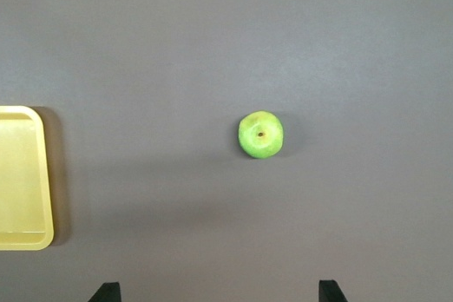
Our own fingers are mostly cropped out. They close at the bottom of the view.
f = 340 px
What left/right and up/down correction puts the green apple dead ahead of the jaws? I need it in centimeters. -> 4 centimetres right / 7 centimetres up
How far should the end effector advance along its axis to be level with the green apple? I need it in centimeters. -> 38 centimetres
